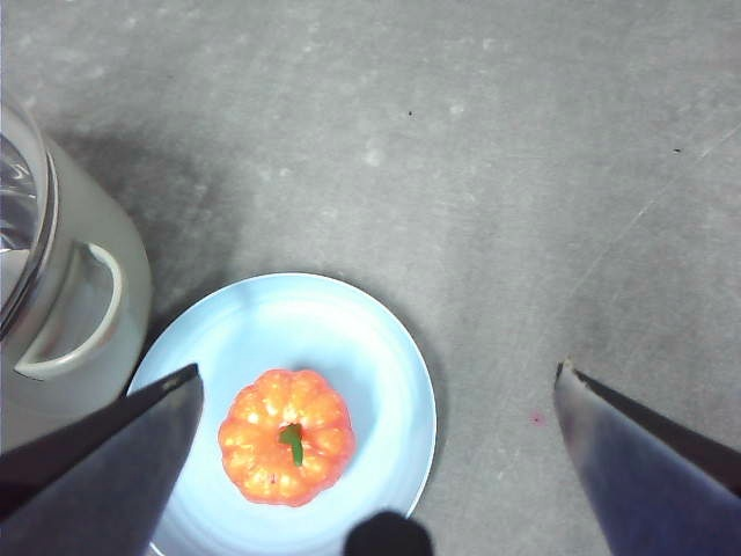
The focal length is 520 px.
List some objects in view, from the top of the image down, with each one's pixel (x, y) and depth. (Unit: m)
gray pot: [76, 289]; 0.272 m
light blue plate: [241, 330]; 0.373 m
orange pumpkin: [287, 437]; 0.290 m

